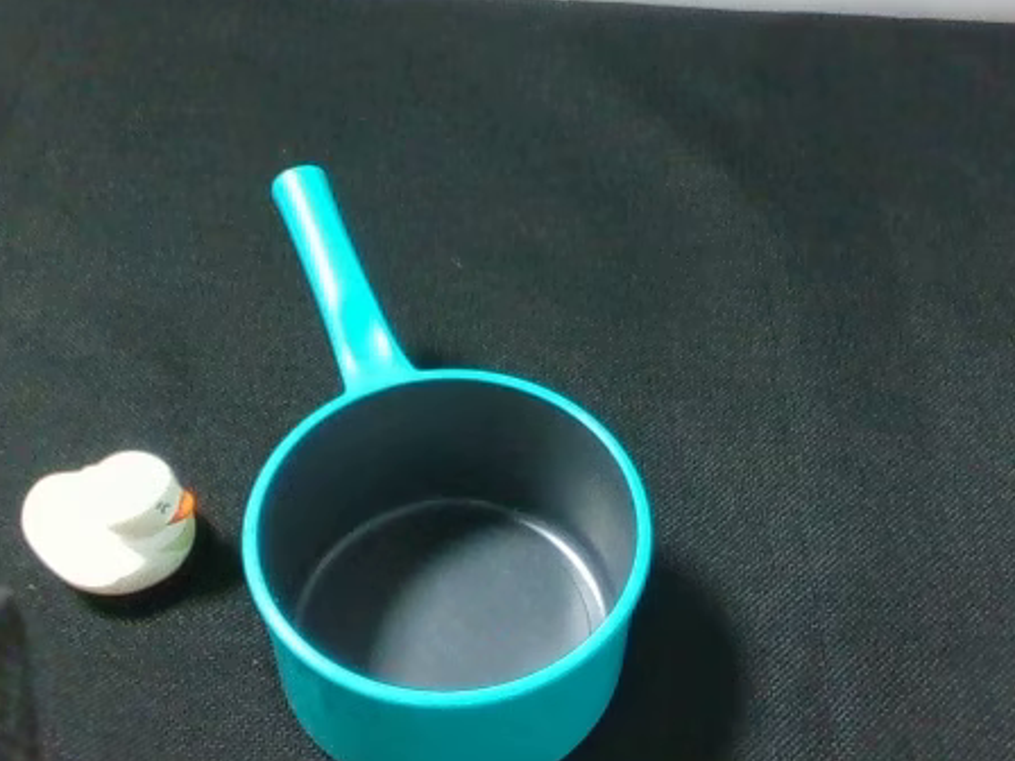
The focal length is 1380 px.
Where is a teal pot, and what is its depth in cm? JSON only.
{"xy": [449, 714], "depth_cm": 34.0}
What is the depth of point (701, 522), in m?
0.453
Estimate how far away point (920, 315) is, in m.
0.523
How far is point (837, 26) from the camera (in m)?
0.652
